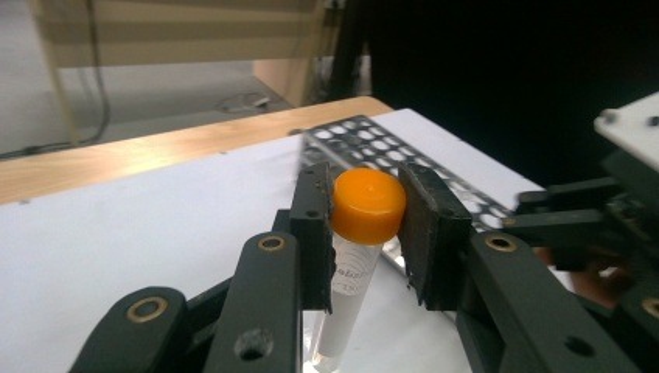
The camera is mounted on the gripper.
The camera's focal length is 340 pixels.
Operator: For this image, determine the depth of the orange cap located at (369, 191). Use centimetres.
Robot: 10.0 centimetres
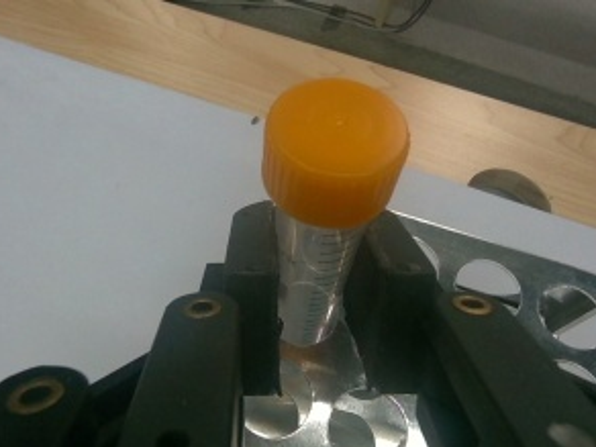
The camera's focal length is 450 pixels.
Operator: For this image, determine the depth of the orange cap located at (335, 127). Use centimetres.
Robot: 5.6 centimetres
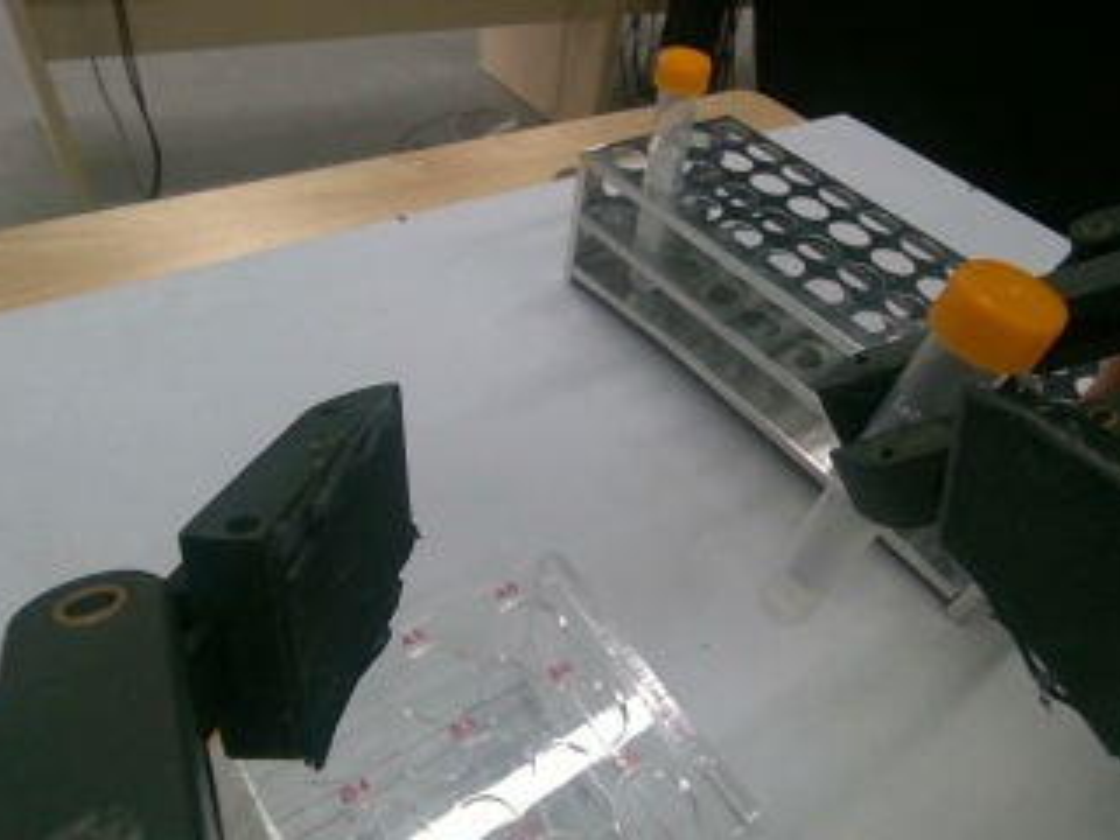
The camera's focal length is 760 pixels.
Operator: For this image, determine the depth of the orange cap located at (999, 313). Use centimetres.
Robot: 13.0 centimetres
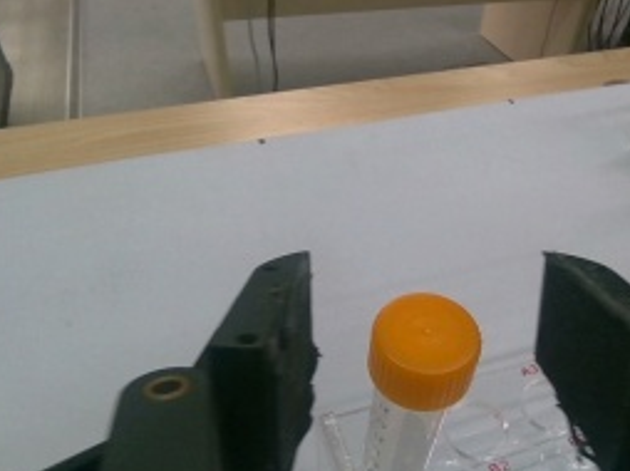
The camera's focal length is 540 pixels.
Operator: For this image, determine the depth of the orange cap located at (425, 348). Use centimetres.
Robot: 9.8 centimetres
